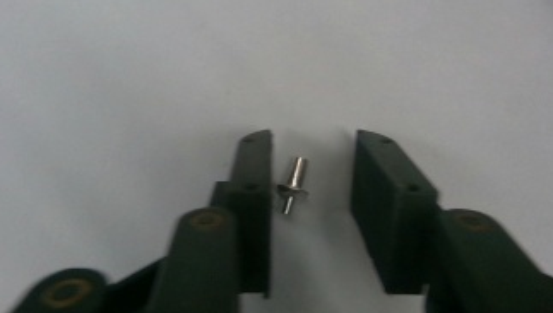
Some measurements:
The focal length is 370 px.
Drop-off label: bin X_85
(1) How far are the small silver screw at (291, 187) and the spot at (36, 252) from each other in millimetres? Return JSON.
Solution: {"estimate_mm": 82}
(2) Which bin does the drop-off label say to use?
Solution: The label says to use bin X_85.
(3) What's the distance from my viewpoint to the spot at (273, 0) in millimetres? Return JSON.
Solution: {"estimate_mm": 115}
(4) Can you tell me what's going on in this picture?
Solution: A small silvery metal piece, something like a rivet or screw, sits between the two dark jaws of a gripper over a plain pale surface.
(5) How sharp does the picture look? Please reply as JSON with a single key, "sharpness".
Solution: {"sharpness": "somewhat soft and blurry"}
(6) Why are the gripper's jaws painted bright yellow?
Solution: The jaws aren't bright yellow; they look dark, close to black.
